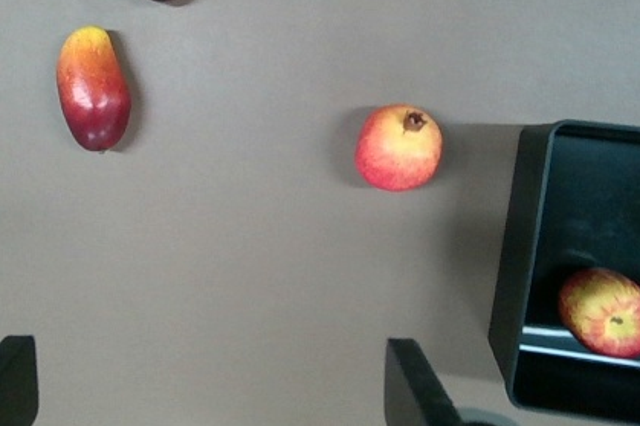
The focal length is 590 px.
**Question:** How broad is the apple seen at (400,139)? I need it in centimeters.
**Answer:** 6.9 cm

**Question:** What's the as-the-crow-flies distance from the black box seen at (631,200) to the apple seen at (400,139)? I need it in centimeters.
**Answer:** 24.1 cm

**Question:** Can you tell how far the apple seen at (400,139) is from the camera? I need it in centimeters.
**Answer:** 50.7 cm

